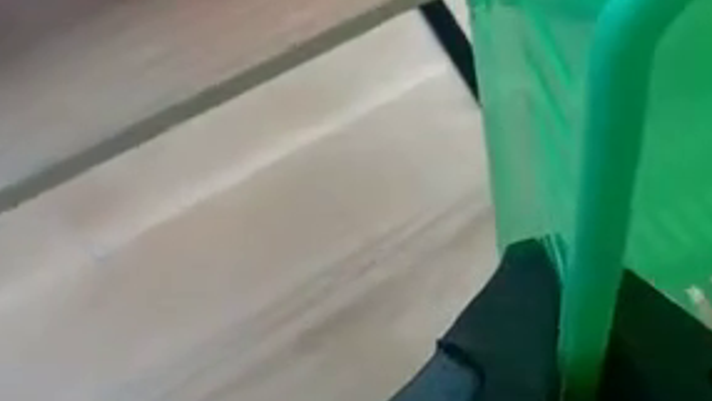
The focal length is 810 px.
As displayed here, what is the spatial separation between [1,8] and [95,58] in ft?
0.074

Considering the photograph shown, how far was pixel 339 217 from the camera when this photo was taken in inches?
12.80

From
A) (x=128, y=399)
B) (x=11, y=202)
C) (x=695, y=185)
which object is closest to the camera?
(x=695, y=185)

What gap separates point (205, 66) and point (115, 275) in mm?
161

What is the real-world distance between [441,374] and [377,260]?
0.824ft

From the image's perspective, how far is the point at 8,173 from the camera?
178 mm

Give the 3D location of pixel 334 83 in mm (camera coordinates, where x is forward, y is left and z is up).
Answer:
(336, 7, 48)

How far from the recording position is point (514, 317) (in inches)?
3.17

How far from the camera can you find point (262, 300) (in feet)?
1.048

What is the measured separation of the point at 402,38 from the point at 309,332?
0.125m

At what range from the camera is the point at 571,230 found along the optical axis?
0.074m

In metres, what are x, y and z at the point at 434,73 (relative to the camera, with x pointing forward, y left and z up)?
(0.335, -0.034, 0.053)

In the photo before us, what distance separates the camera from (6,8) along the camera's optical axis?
0.185 metres

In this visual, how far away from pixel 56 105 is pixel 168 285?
0.491 ft

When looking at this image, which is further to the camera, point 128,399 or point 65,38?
point 128,399

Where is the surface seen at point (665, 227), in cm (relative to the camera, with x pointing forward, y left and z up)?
(16.7, -6.7, -0.6)

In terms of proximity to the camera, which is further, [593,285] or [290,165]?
[290,165]

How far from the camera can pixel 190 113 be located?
7.34 inches

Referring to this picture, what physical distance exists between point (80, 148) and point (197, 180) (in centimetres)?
15.0

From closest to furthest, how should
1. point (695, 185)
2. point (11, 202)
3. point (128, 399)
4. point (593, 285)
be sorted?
point (593, 285) → point (695, 185) → point (11, 202) → point (128, 399)

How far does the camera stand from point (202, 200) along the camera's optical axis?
1.076 feet

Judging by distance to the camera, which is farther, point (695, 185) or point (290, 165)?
point (290, 165)

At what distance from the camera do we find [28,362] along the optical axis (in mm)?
318
